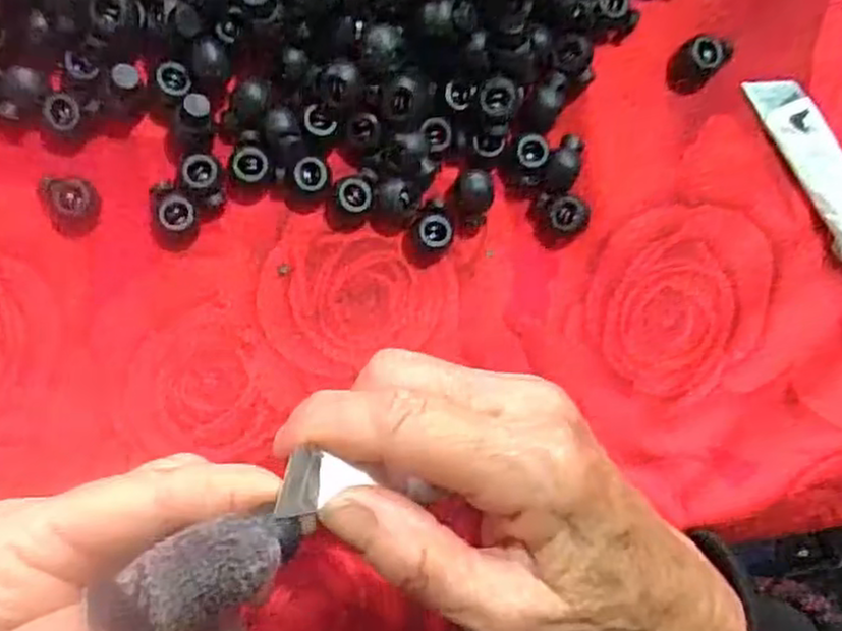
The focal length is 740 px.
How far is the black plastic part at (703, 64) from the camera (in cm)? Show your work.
Edge pixels: (670, 88), (722, 38)
True size: about 2.6 cm
Size in the image = sqrt((722 - 670)^2 + (88 - 38)^2) = 72 px
Distance from the camera = focal length * true size / size in the image = 740 * 2.6 / 72 = 26.7 cm
